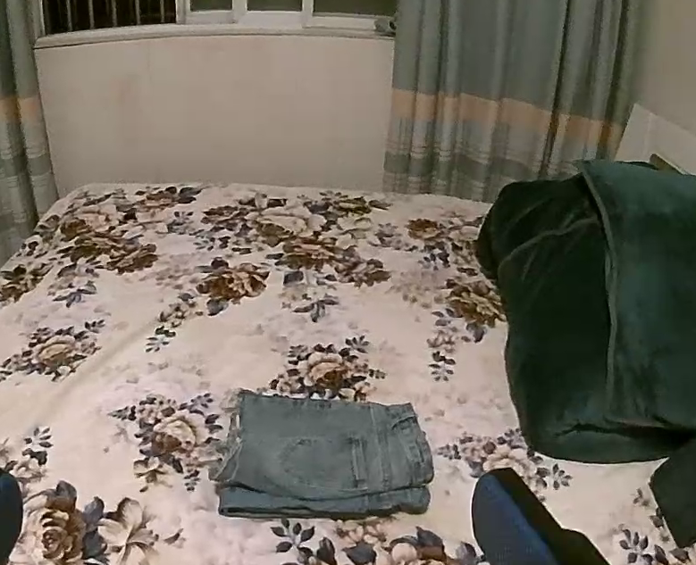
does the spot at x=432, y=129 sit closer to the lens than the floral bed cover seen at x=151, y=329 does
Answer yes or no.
No.
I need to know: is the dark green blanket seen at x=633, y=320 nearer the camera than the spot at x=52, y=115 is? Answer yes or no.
Yes.
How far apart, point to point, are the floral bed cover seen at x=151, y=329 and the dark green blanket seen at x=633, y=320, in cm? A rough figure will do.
About 102cm, straight-line.
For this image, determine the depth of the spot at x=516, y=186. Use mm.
1415mm or so.
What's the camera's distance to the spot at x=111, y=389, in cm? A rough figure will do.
The spot at x=111, y=389 sits about 99cm away.
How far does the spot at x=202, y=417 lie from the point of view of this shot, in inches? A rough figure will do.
About 38in.
